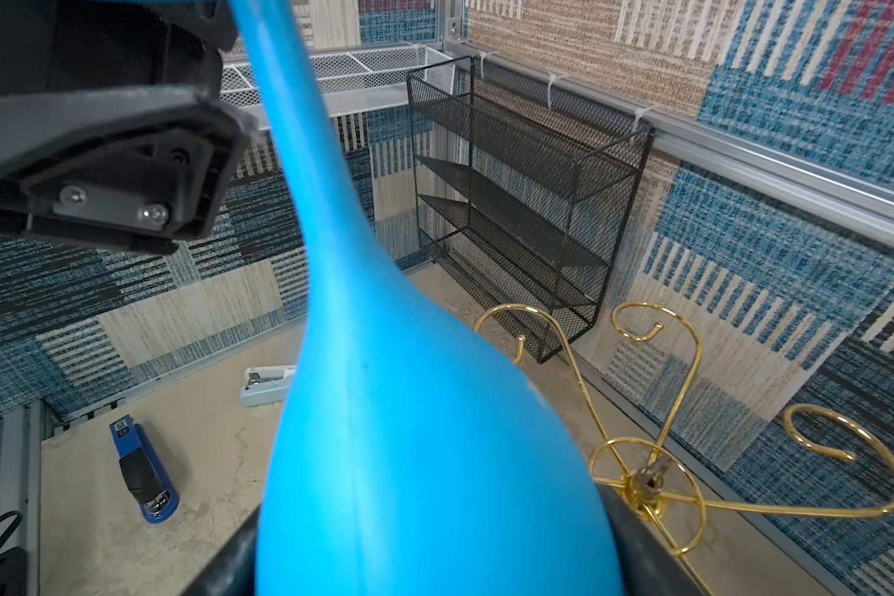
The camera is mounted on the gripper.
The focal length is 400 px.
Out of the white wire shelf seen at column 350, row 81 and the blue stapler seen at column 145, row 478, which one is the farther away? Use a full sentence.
Between the white wire shelf seen at column 350, row 81 and the blue stapler seen at column 145, row 478, the more distant from the lens is the white wire shelf.

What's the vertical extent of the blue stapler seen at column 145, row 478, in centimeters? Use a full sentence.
In this pose, the height of the blue stapler seen at column 145, row 478 is 5.6 centimeters.

